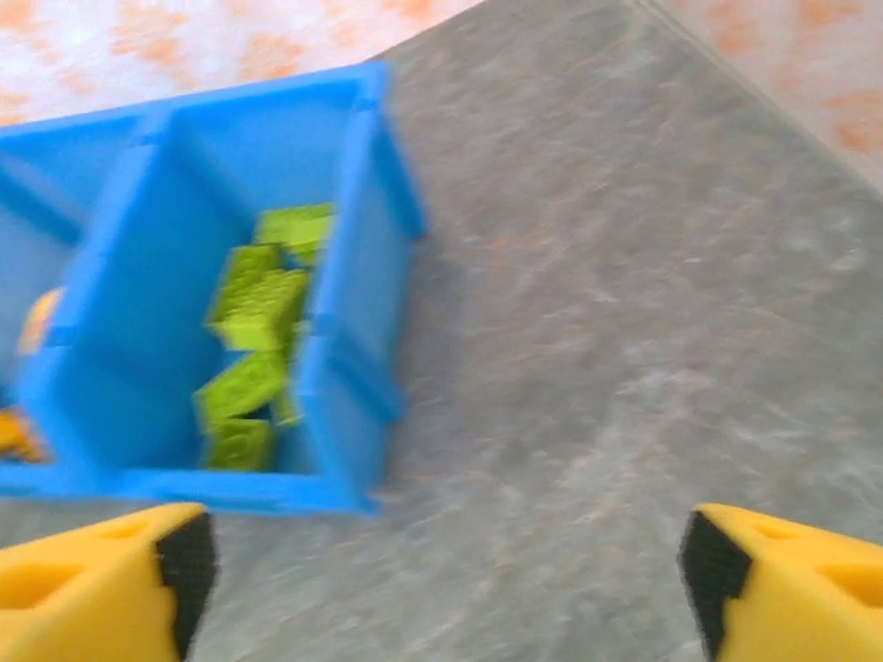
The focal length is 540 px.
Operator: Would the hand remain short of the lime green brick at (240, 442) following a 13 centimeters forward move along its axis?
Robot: yes
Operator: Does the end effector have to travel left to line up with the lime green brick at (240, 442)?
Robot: yes
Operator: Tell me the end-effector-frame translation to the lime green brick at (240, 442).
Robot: 12.1 centimeters left, then 12.5 centimeters down, then 18.4 centimeters forward
